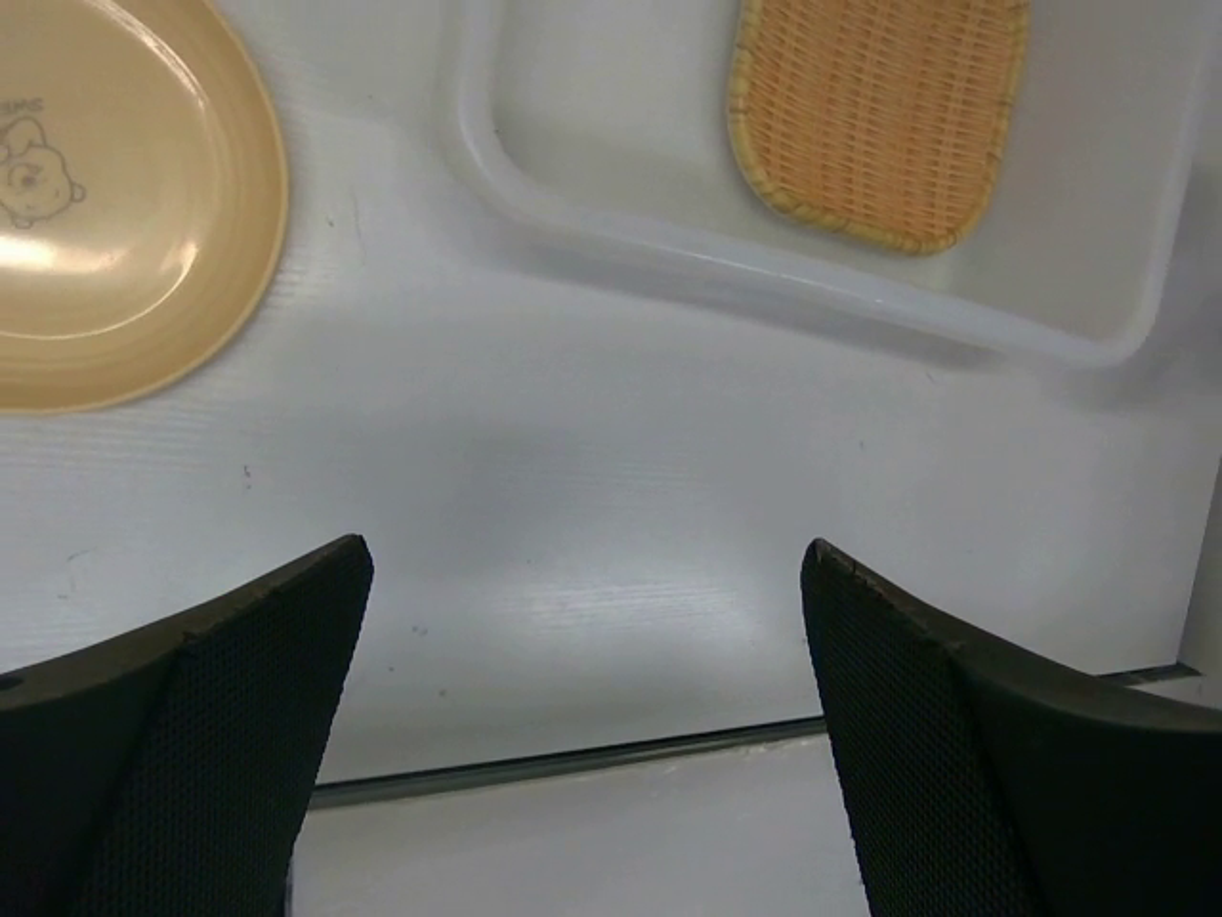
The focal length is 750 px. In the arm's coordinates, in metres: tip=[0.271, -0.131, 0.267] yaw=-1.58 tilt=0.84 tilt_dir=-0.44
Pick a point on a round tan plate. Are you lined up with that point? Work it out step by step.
Round tan plate: pixel (142, 151)
Going straight down, the gripper lands at: (389, 431)
Offset right in the image ≈ -0.100 m
Offset up in the image ≈ 0.123 m
Image right, in the arm's axes = (cos(yaw), sin(yaw)) = (cos(-1.58), sin(-1.58)) = (-0.009, -1.000)
Image up, in the arm's axes = (-sin(yaw), cos(yaw)) = (1.000, -0.009)
Move = offset right × image right + offset up × image up = -0.100 × (-0.009, -1.000) + 0.123 × (1.000, -0.009) = (0.124, 0.099) m
Goal = tip + move = (0.271, -0.131) + (0.124, 0.099) = (0.395, -0.032) m
Length of the move = √(0.124² + 0.099²) = 0.159 m
Lined up (within 0.02 m)? 0.159 ≥ 0.02, so no
